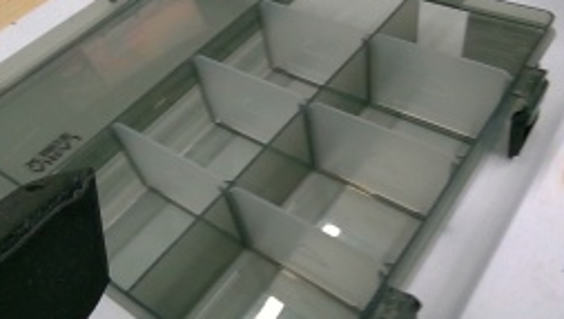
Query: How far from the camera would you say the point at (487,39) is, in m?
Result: Approximately 0.232m
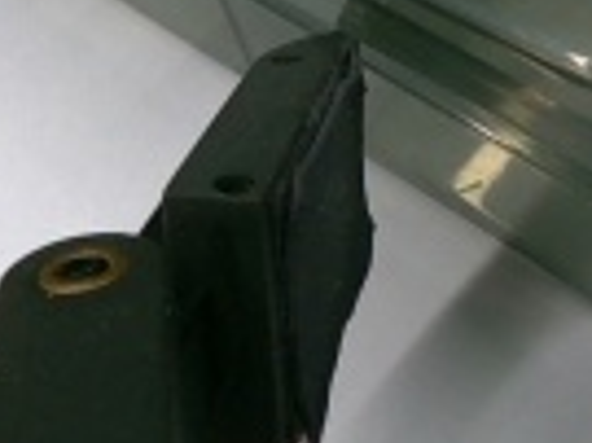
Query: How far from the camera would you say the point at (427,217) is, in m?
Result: Approximately 0.130m
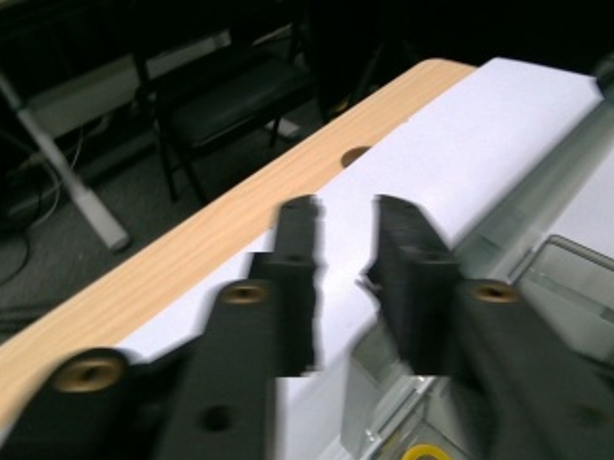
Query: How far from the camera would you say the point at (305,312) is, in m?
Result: Approximately 0.086m
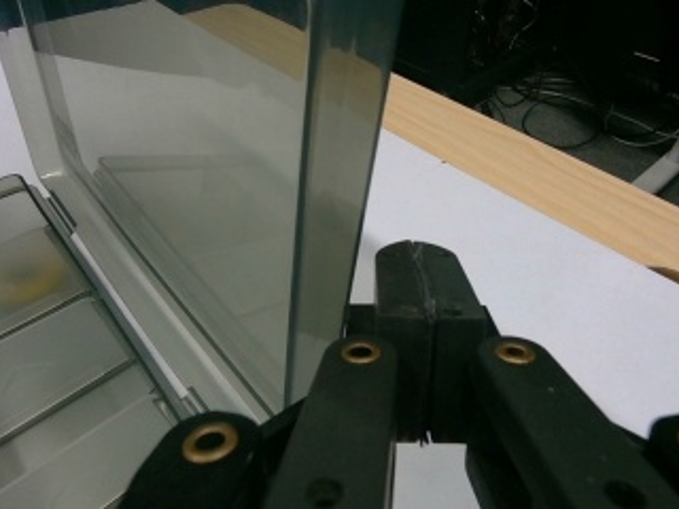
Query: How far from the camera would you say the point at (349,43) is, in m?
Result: Approximately 0.061m
